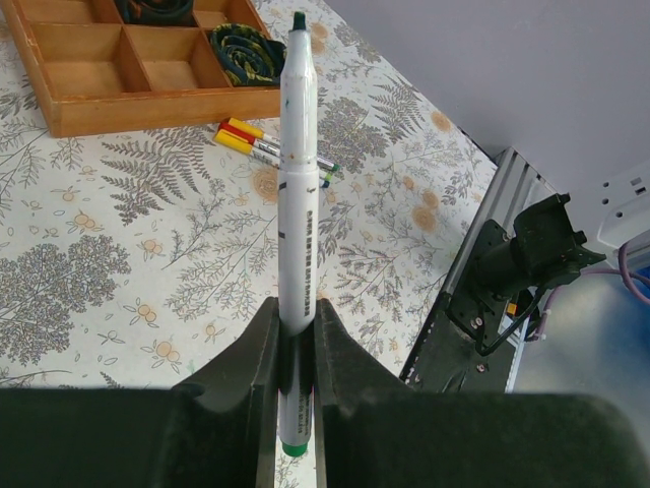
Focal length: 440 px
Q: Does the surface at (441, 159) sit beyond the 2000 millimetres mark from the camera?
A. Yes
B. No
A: B.
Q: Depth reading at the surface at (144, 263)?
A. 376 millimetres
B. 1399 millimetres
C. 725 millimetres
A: A.
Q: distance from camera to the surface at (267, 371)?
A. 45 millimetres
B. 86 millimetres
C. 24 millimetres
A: B.
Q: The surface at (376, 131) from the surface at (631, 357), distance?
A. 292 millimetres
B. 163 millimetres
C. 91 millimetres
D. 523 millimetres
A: D.
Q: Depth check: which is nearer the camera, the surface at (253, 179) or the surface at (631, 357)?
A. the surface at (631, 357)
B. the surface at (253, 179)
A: B.
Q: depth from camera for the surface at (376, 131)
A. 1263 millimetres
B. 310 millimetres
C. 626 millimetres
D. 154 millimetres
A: C.
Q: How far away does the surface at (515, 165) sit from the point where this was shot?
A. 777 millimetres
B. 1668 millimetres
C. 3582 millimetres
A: A.
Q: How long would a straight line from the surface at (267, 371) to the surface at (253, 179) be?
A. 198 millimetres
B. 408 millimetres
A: B.
